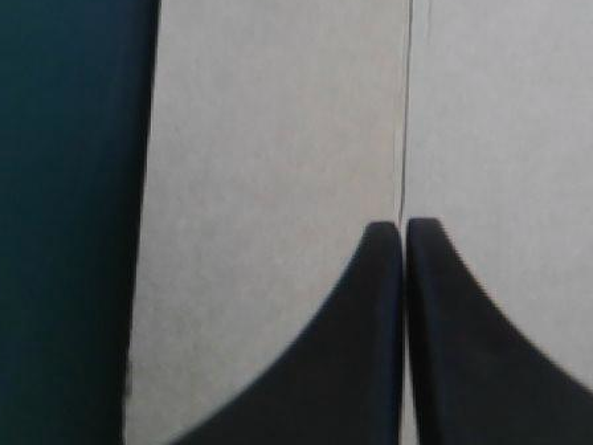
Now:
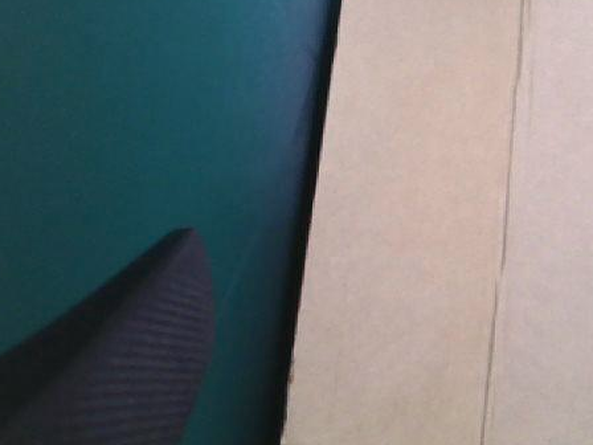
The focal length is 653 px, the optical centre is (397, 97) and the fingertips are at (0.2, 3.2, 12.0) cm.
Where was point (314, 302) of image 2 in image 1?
[156, 284]
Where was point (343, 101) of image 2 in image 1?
out of view
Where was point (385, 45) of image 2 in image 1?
out of view
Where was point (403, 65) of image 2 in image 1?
out of view
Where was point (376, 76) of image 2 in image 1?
out of view
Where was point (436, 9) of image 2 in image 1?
out of view
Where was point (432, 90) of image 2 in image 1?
out of view
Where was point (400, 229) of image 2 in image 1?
[271, 177]
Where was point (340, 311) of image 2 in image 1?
[195, 291]
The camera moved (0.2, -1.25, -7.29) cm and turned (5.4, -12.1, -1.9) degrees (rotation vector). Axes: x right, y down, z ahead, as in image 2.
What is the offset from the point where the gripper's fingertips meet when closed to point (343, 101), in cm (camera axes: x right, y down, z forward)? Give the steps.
Same point in image 1: out of view, so can't triangulate
Depth ≈ 27.6 cm
Right of the camera = (x − centre x) × depth ÷ focal length = (343 − 397) × 27.6 ÷ 653 = -2.3 cm
Down from the camera = (y − centre y) × depth ÷ focal length = (101 − 97) × 27.6 ÷ 653 = 0.2 cm
Offset = (right, down, depth) − fingertips = (-2.3, 0.2, 27.6) − (0.2, 3.2, 12.0) = (-2.5, -3.0, 15.6) cm
Between the fingers? no
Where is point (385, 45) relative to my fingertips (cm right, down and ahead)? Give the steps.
Same point in image 1: out of view, so can't triangulate
Depth ≈ 29.1 cm
Right of the camera = (x − centre x) × depth ÷ focal length = (385 − 397) × 29.1 ÷ 653 = -0.5 cm
Down from the camera = (y − centre y) × depth ÷ focal length = (45 − 97) × 29.1 ÷ 653 = -2.3 cm
Offset = (right, down, depth) − fingertips = (-0.5, -2.3, 29.1) − (0.2, 3.2, 12.0) = (-0.7, -5.5, 17.1) cm
Between the fingers? no
